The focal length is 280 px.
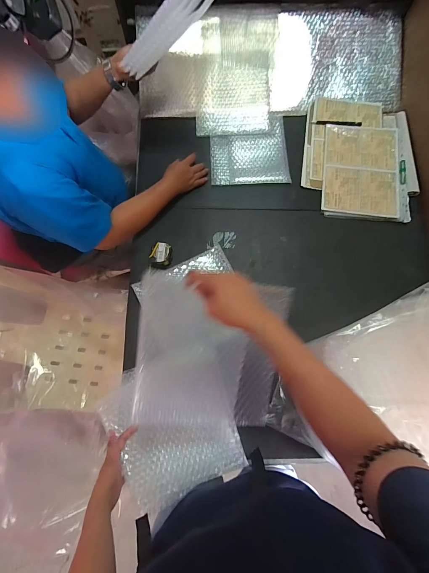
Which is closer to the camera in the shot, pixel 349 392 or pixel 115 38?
pixel 349 392

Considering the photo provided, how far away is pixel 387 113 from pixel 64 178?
0.966m

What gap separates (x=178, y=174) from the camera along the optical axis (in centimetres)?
76.9

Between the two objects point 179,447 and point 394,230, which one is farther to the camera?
point 394,230

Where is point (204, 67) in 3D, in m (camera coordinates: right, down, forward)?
(-0.030, -0.675, 0.864)

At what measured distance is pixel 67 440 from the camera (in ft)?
3.885

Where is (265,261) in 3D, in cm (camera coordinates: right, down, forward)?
(13.6, -6.7, 75.0)

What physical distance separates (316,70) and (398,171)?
1.348 feet

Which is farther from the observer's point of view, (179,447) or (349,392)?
(179,447)

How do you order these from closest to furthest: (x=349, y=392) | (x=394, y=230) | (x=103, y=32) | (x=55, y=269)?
(x=349, y=392) → (x=394, y=230) → (x=55, y=269) → (x=103, y=32)

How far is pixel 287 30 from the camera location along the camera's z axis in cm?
85.0

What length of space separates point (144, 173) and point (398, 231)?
74.7 centimetres

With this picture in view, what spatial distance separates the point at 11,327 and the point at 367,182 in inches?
46.20

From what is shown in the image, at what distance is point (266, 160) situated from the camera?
2.706 ft

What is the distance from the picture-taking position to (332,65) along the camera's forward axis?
87.6cm

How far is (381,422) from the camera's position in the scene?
32.0 centimetres

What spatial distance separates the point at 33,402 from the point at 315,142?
3.901 feet

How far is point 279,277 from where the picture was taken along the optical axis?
743 millimetres

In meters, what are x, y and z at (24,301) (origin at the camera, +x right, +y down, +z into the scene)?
(-1.083, 0.085, 1.594)

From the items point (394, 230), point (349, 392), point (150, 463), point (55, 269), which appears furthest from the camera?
point (55, 269)

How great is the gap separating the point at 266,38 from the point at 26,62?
69.1 cm

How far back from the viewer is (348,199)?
0.796 meters

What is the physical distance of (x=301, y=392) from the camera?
35.8 centimetres
